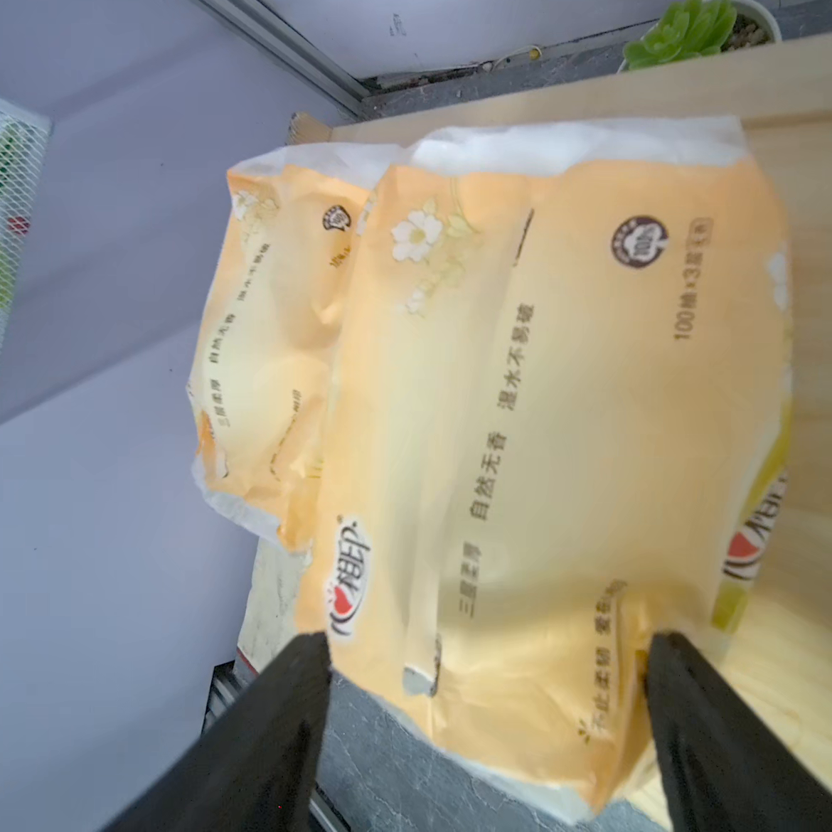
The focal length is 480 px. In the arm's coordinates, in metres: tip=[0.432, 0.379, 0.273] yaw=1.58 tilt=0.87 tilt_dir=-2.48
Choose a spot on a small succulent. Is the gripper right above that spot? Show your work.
Small succulent: at (693, 21)
Going straight down, the gripper lands at: (486, 666)
Gap right in the image ≈ 0.024 m
Gap up in the image ≈ 0.257 m
Image right, in the arm's axes = (cos(yaw), sin(yaw)) = (cos(1.58), sin(1.58)) = (-0.009, 1.000)
Image up, in the arm's axes = (-sin(yaw), cos(yaw)) = (-1.000, -0.009)
Move = gap right * image right + gap up * image up = 0.024 * (-0.009, 1.000) + 0.257 * (-1.000, -0.009) = (-0.257, 0.022) m
Goal = tip + move = (0.432, 0.379) + (-0.257, 0.022) = (0.175, 0.401) m
Distance to move = sqrt((-0.257)^2 + 0.022^2) = 0.258 m
Lined up (within 0.02 m)? 0.258 >= 0.02, so no
